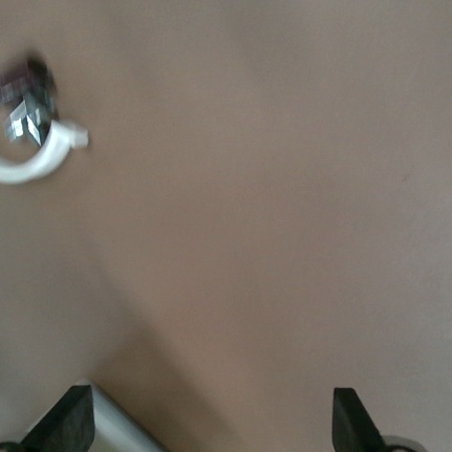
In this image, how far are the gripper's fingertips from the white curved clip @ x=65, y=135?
332mm
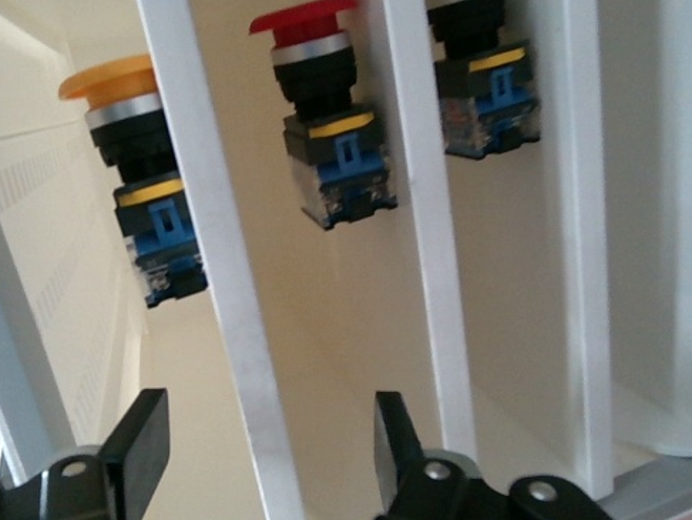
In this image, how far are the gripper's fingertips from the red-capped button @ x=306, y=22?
132mm
